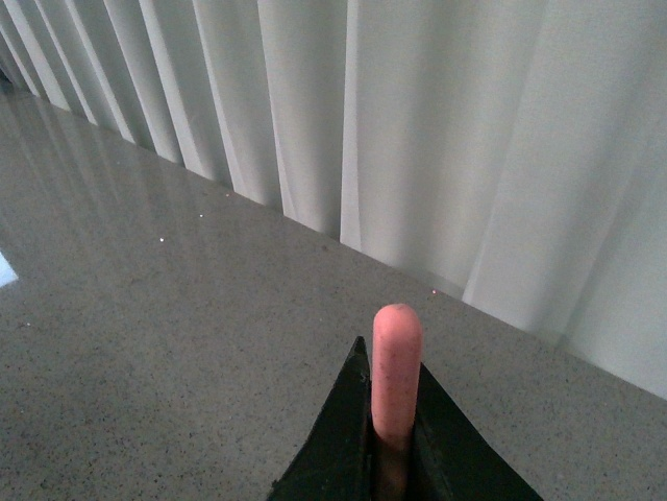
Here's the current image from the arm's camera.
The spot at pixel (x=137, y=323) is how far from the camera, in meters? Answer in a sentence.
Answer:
The depth of the spot at pixel (x=137, y=323) is 0.531 m.
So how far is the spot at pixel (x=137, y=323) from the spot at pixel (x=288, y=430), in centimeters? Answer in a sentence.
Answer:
The Euclidean distance from the spot at pixel (x=137, y=323) to the spot at pixel (x=288, y=430) measures 25.8 cm.
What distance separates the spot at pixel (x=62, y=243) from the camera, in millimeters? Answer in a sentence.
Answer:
Looking through the camera, the spot at pixel (x=62, y=243) is about 688 mm away.
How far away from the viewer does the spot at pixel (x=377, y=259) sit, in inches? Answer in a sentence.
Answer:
The spot at pixel (x=377, y=259) has a depth from the camera of 24.5 in.
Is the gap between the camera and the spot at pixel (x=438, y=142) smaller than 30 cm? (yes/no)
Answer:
no
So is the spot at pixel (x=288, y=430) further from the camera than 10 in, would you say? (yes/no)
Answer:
yes
